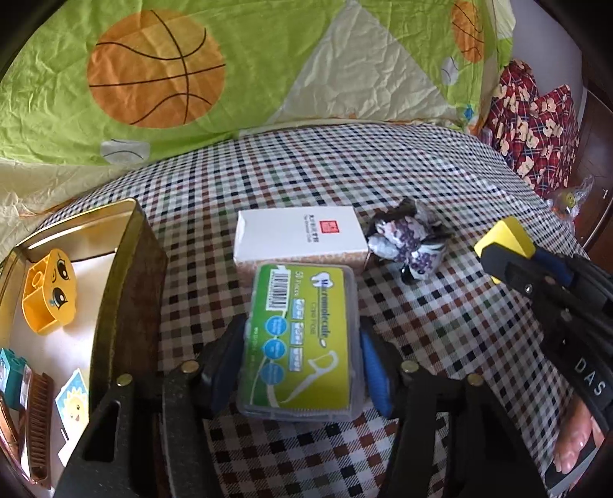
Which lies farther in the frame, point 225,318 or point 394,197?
point 394,197

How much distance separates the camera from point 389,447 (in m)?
0.082

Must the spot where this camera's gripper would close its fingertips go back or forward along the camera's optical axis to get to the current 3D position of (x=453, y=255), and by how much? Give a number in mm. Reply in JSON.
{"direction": "forward", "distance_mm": 30}

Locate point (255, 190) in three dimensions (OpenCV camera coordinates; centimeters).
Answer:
(-4.0, -6.5, 20.4)

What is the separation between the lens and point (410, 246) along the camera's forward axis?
119 millimetres

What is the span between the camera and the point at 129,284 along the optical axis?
0.307 ft

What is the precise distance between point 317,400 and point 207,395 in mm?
42

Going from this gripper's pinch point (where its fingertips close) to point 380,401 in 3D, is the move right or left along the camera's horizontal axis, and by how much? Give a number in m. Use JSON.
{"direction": "right", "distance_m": 0.030}

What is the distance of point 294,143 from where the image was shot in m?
0.269

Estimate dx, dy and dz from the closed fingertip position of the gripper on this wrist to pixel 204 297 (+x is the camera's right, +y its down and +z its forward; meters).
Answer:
(-0.059, -0.013, 0.005)

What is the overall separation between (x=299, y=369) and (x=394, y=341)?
0.062 m

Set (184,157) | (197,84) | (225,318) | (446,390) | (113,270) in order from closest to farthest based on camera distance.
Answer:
(446,390) → (113,270) → (225,318) → (197,84) → (184,157)

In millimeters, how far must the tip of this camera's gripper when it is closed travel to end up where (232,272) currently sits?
55

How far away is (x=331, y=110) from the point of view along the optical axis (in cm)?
28.6

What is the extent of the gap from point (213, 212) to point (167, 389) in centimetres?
15.4

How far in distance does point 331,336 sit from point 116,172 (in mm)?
329

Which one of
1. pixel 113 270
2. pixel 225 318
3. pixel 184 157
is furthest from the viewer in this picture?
pixel 184 157

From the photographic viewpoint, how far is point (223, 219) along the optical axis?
0.180 meters

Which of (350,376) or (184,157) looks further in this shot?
(184,157)

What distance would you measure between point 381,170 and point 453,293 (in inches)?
6.20

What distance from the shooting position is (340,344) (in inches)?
3.75

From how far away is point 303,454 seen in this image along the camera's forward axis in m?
0.083

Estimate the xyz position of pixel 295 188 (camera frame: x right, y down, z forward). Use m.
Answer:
(-0.004, -0.067, 0.207)

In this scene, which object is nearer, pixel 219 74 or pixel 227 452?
pixel 227 452

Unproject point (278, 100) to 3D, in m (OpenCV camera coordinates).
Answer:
(-0.027, -0.202, 0.243)

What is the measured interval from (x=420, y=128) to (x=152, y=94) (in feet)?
1.376

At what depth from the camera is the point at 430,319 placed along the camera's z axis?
12.7 centimetres
